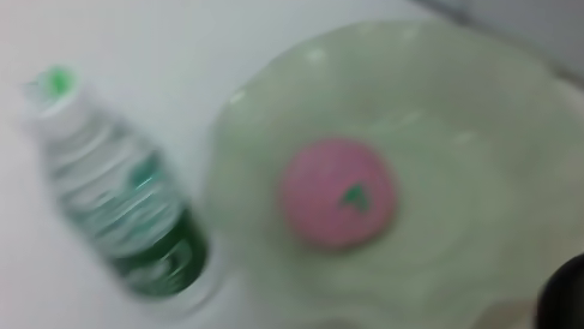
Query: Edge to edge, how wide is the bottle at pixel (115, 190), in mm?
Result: ~54 mm
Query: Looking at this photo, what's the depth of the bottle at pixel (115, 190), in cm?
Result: ~34.3 cm
